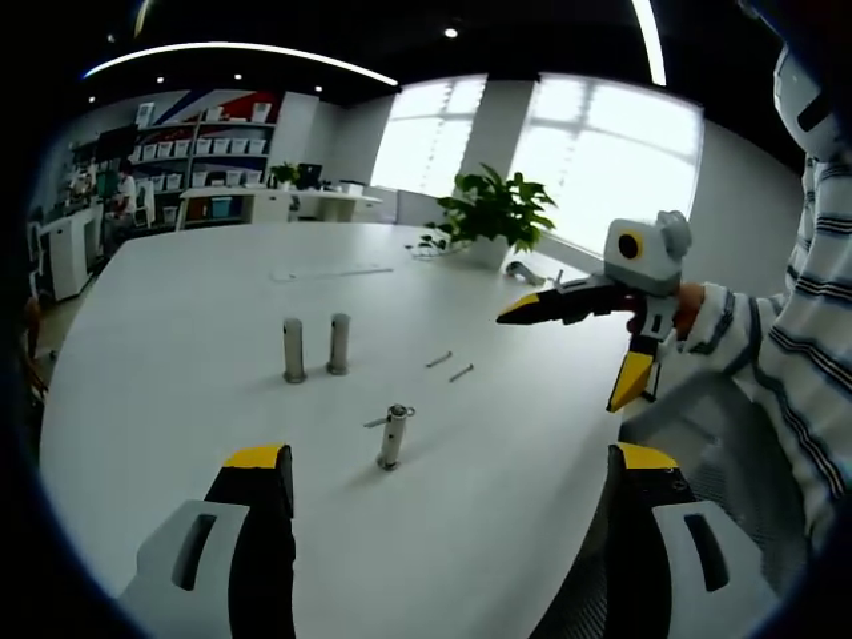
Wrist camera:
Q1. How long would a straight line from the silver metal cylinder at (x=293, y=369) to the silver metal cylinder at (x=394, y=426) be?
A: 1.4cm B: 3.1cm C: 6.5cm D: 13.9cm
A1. D: 13.9cm

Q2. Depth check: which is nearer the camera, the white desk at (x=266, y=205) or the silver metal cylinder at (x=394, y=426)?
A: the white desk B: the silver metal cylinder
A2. B: the silver metal cylinder

